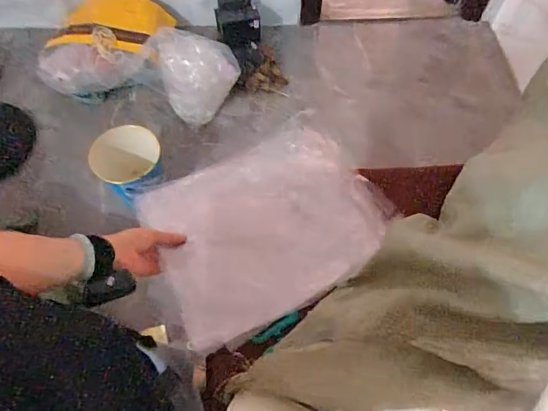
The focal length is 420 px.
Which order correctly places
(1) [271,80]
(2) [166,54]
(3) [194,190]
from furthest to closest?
(1) [271,80]
(2) [166,54]
(3) [194,190]

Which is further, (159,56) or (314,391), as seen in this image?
(159,56)

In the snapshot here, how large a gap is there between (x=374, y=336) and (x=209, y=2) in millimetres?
1818

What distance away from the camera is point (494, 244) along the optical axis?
53.6 centimetres

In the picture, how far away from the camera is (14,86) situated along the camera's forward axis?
73.76 inches

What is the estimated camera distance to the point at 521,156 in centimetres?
60.7

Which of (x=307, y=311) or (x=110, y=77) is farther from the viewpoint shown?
(x=110, y=77)

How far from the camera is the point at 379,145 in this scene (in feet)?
7.84

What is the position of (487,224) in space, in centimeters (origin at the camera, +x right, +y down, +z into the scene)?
(28.9, 2.6, 56.8)

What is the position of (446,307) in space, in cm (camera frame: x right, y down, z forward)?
(21.9, 12.9, 53.2)

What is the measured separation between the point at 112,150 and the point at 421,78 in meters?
1.60

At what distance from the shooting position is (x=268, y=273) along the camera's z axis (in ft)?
2.34

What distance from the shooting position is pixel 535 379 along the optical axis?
39.4cm

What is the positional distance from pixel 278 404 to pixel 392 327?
195 mm

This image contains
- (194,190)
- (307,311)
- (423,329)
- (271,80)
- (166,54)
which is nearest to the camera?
(423,329)

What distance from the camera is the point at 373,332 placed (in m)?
0.58

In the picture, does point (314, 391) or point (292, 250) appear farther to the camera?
point (292, 250)

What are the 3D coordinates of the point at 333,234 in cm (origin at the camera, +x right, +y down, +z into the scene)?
(10.3, 5.1, 72.4)

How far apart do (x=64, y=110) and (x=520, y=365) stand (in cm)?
196.0

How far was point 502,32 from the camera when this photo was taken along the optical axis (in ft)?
6.63

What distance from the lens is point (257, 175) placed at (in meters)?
0.78

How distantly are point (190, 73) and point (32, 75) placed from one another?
2.495 feet

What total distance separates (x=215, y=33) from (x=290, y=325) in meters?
1.71
